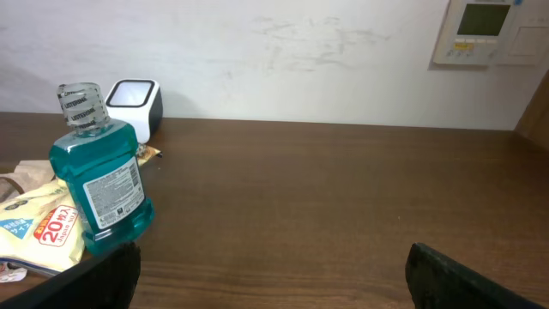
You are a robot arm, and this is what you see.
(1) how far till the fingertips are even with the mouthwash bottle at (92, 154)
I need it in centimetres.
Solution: 15.1
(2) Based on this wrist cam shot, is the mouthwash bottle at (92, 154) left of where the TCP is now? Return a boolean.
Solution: true
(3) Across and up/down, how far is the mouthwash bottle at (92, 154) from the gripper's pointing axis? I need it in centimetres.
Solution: left: 16.1 / down: 3.2
